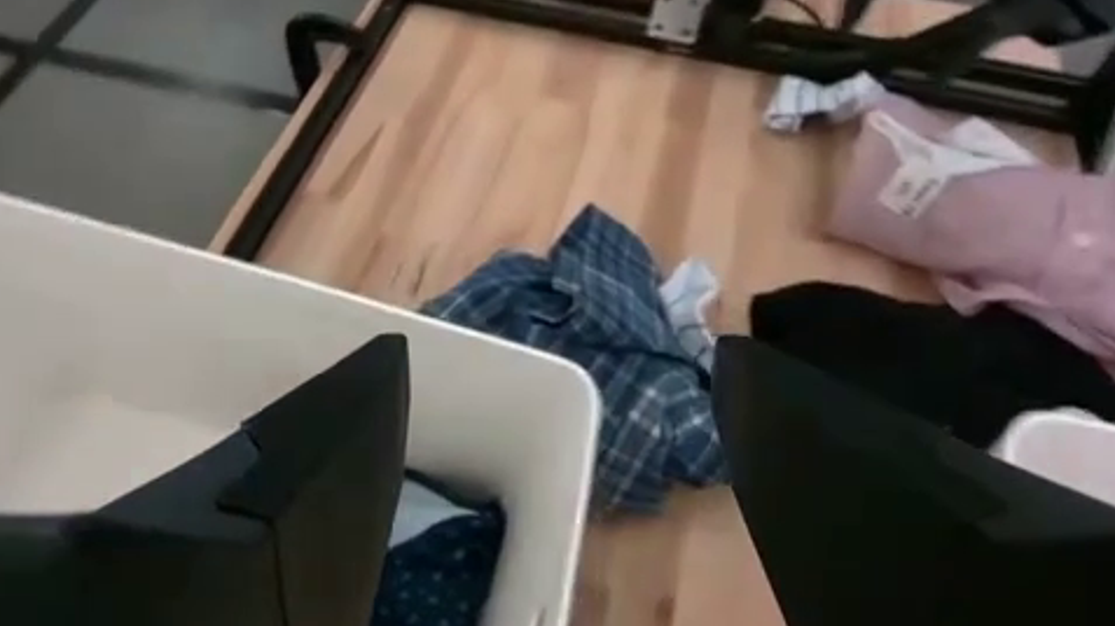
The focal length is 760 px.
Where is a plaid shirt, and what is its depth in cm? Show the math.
Pixel: (571, 304)
Edges: (511, 253), (716, 480)
Size in pixels = sqrt((716 - 511)**2 + (480 - 253)**2) = 306 px
True size ~ 21.5 cm
Depth = focal length * true size / size in pixels = 760 * 21.5 / 306 = 53.4 cm
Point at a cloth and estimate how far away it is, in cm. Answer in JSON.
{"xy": [1034, 237], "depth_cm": 60.7}
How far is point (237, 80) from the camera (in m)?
2.084
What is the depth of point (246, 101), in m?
2.033
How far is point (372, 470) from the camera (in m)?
0.086
